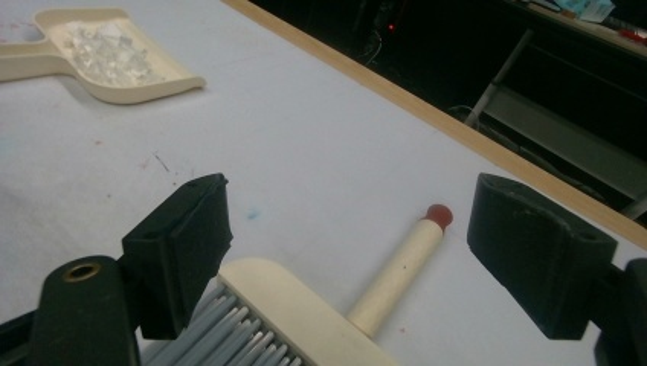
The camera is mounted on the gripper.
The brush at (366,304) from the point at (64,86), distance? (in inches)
12.7 in
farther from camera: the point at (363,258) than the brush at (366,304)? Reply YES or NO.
YES
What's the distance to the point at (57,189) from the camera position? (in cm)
22.3 cm
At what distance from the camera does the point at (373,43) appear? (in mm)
1850 mm
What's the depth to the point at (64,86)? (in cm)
30.0 cm
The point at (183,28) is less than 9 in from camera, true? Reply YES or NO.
NO
